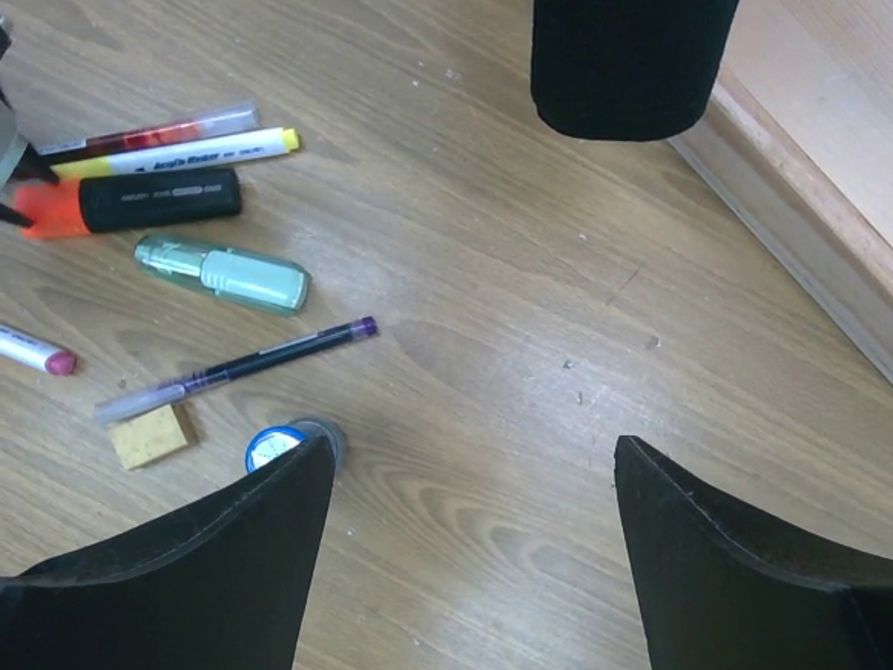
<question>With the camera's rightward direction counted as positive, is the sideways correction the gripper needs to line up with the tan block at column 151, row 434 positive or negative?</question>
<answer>negative</answer>
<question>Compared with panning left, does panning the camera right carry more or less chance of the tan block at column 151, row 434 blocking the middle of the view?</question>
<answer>less</answer>
